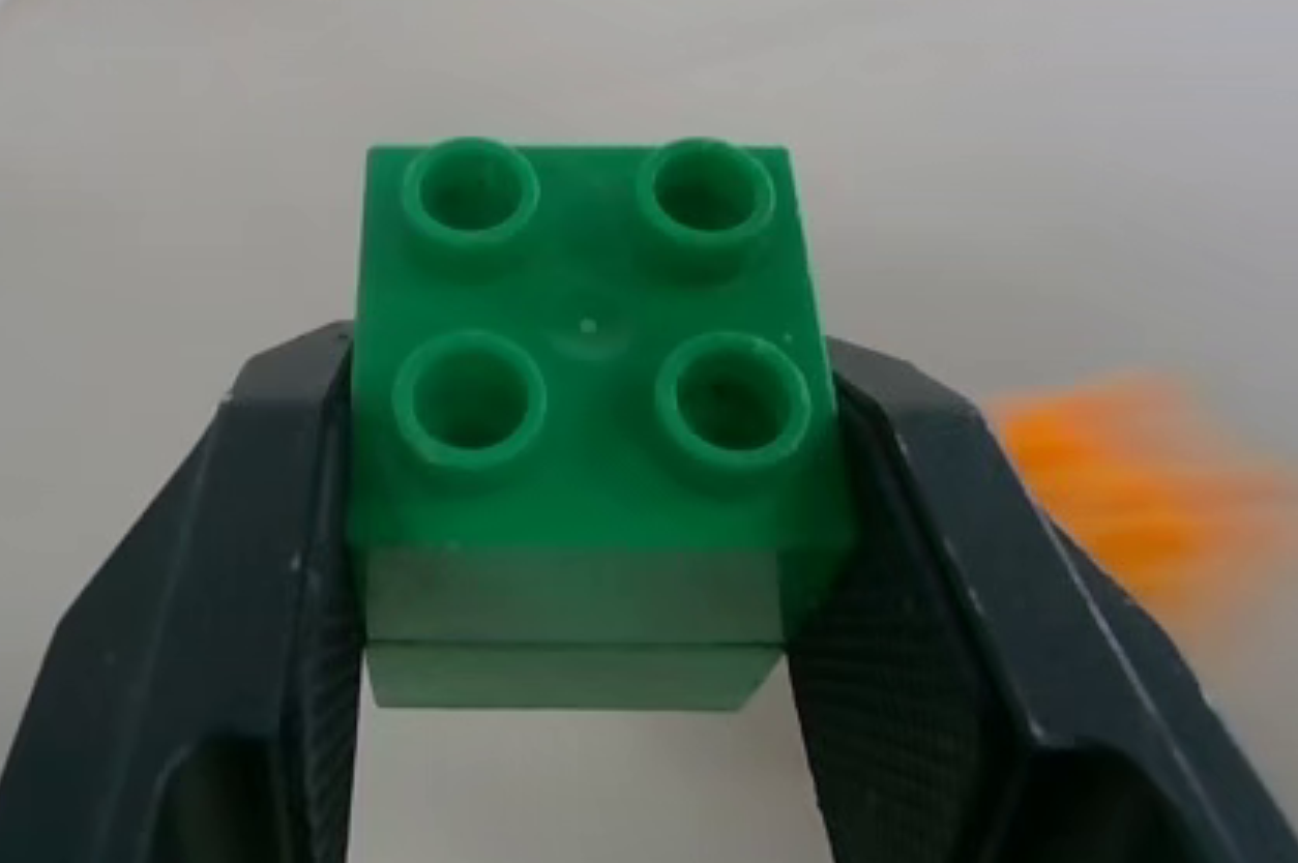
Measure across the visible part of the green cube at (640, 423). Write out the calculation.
Physical size ≈ 3.1 cm
Edges: (355, 423), (836, 423)
Apparent size = 836 - 355 = 481 px
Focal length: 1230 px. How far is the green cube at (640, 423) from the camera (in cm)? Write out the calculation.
Depth = focal length · physical size / apparent size = 1230 · 3.1 / 481 = 7.9 cm
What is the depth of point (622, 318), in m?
0.08
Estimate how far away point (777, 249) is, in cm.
8.7
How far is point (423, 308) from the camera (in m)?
0.09
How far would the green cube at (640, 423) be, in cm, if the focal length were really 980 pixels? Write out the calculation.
Depth = focal length · physical size / apparent size = 980 · 3.1 / 481 = 6.3 cm
